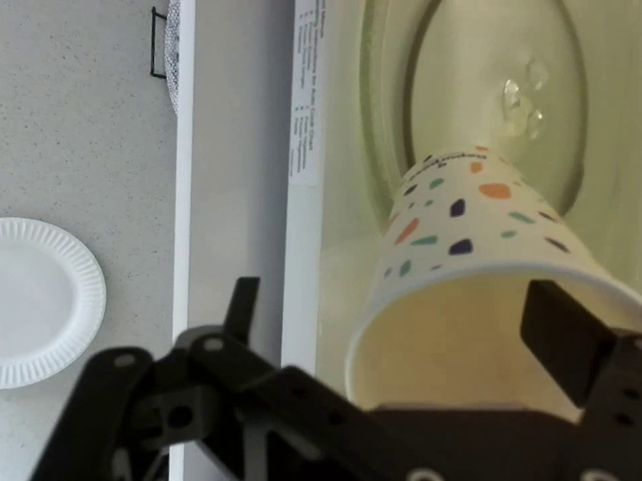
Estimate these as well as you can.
The camera is separated from the spot at (38, 349) by 66.5 centimeters.
The camera sees the spot at (46, 207) at a depth of 65.2 centimeters.
The spot at (457, 443) sits 8.7 centimeters from the camera.
The spot at (39, 152) lies at roughly 64.0 centimeters from the camera.
The spot at (126, 198) sits 71.3 centimeters from the camera.
From where the picture was taken, the spot at (17, 448) is about 66.0 centimeters away.
The spot at (255, 236) lies at roughly 25.8 centimeters from the camera.
As the crow flies, the spot at (17, 448) to the spot at (457, 443) is 76.8 centimeters.
